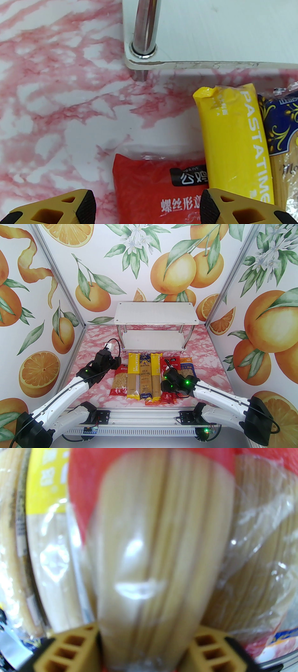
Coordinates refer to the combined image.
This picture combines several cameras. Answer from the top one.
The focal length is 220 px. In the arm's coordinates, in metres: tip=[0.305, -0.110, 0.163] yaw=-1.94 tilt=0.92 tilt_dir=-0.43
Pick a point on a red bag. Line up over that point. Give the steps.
Red bag: pixel (145, 180)
Spot straight below the gripper: (127, 190)
Offset right in the picture ≈ 0.019 m
Offset up in the picture ≈ 0.011 m
Picture right, in the arm's axes = (cos(yaw), sin(yaw)) = (cos(-1.94), sin(-1.94)) = (-0.361, -0.933)
Picture up, in the arm's axes = (-sin(yaw), cos(yaw)) = (0.933, -0.361)
Move = offset right × picture right + offset up × picture up = 0.019 × (-0.361, -0.933) + 0.011 × (0.933, -0.361) = (0.003, -0.022) m
Goal = tip + move = (0.305, -0.110) + (0.003, -0.022) = (0.308, -0.132) m
Length of the move = √(0.003² + (-0.022)²) = 0.022 m
Lined up before the move (within 0.02 m)? 0.022 ≥ 0.02, so no
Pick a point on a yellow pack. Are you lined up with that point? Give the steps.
Yellow pack: pixel (232, 132)
Spot straight below the gripper: (127, 190)
Offset right in the picture ≈ 0.102 m
Offset up in the picture ≈ 0.050 m
Picture right, in the arm's axes = (cos(yaw), sin(yaw)) = (cos(-1.94), sin(-1.94)) = (-0.361, -0.933)
Picture up, in the arm's axes = (-sin(yaw), cos(yaw)) = (0.933, -0.361)
Move = offset right × picture right + offset up × picture up = 0.102 × (-0.361, -0.933) + 0.050 × (0.933, -0.361) = (0.010, -0.113) m
Goal = tip + move = (0.305, -0.110) + (0.010, -0.113) = (0.315, -0.223) m
Length of the move = √(0.010² + (-0.113)²) = 0.113 m
Lined up (within 0.02 m)? 0.113 ≥ 0.02, so no
